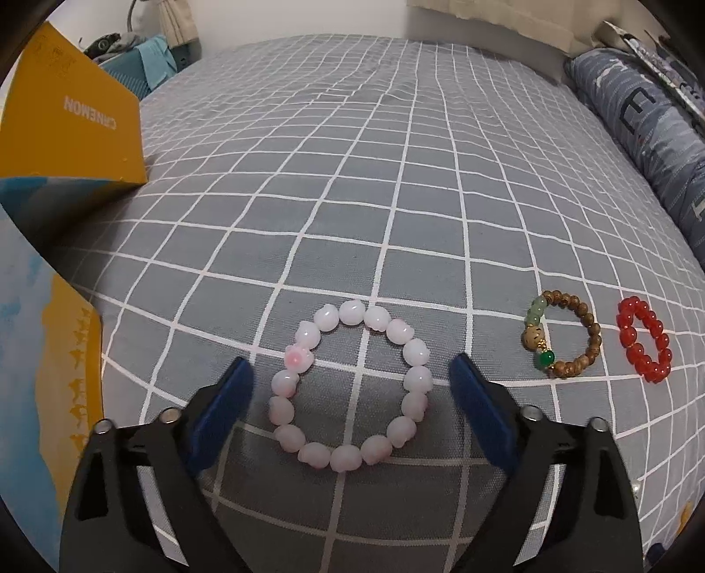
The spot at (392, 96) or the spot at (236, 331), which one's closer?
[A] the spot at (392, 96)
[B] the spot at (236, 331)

[B] the spot at (236, 331)

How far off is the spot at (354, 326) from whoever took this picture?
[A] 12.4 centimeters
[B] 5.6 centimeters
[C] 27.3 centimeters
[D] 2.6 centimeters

[A] 12.4 centimeters

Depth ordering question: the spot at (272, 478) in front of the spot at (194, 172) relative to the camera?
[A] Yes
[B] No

[A] Yes

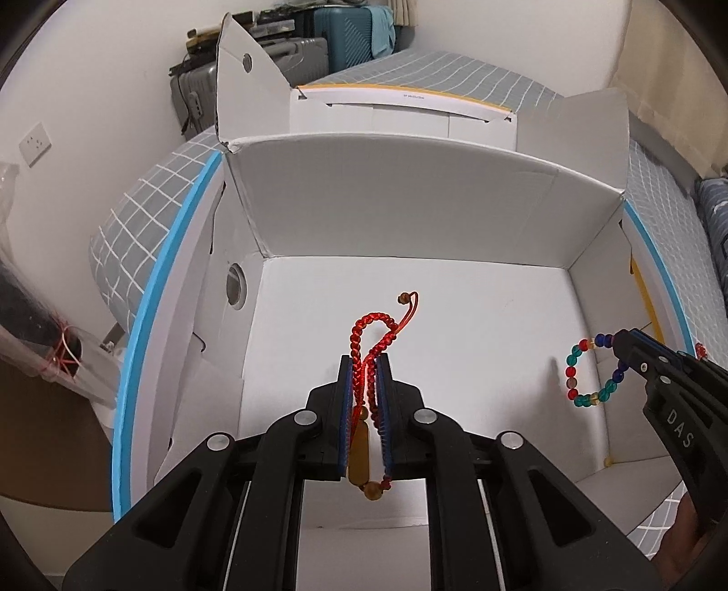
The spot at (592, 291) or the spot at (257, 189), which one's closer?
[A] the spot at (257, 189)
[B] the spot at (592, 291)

[A] the spot at (257, 189)

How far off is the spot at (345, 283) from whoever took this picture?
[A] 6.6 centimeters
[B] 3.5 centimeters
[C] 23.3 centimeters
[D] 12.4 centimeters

[C] 23.3 centimeters

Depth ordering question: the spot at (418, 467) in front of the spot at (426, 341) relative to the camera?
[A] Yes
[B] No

[A] Yes

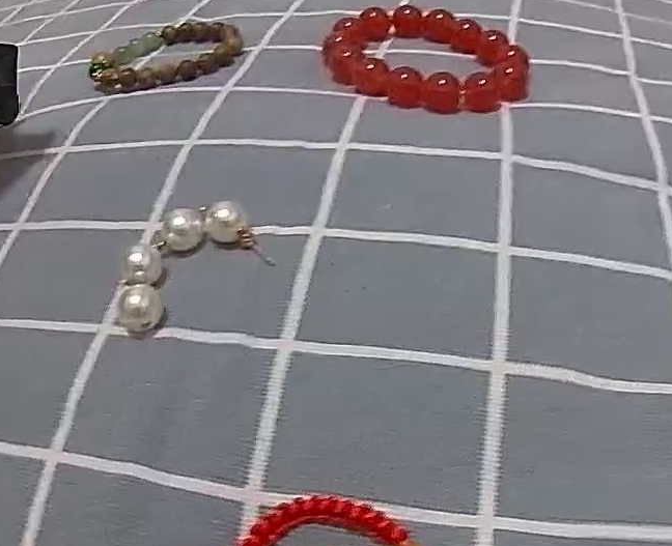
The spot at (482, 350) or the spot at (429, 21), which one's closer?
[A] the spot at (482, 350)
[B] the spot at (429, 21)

[A] the spot at (482, 350)

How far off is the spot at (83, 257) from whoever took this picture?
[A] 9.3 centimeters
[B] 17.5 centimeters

[B] 17.5 centimeters

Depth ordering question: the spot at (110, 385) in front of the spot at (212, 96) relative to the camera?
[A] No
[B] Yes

[B] Yes

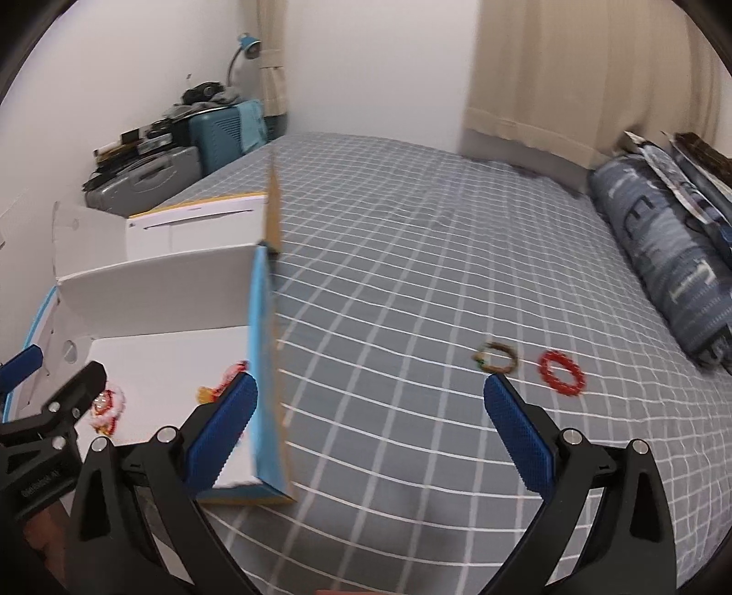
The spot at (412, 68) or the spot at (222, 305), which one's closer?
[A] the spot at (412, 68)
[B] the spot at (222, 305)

[B] the spot at (222, 305)

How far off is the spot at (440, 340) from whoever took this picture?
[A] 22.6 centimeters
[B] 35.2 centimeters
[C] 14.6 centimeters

[B] 35.2 centimeters

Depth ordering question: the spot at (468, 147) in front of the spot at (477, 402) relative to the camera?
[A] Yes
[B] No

[B] No

